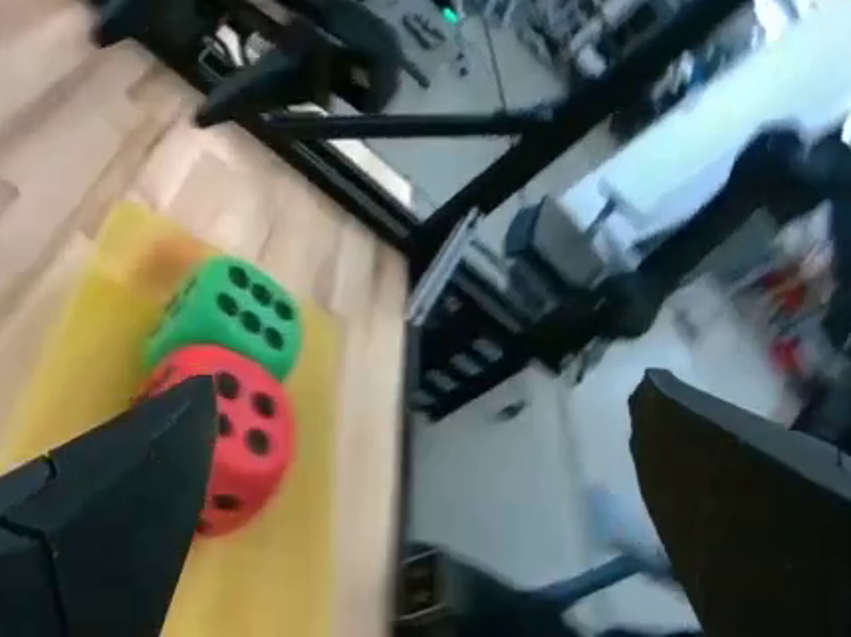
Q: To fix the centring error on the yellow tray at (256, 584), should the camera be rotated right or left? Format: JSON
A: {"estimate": "left"}
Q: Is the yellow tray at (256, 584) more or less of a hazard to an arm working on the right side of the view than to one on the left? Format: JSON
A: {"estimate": "less"}
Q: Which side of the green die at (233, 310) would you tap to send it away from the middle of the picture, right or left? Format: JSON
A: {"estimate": "right"}
